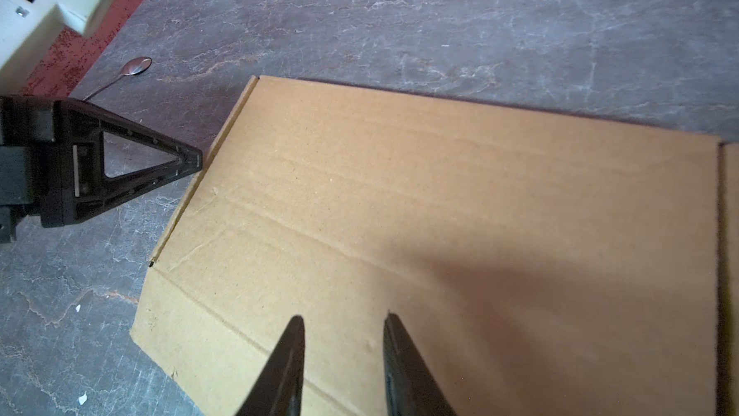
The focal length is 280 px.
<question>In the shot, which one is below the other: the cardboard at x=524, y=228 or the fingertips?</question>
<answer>the fingertips</answer>
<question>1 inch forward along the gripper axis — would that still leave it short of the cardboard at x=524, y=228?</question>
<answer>yep</answer>
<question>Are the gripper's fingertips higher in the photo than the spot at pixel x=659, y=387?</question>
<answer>yep</answer>
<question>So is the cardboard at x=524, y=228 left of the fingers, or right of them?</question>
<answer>right</answer>
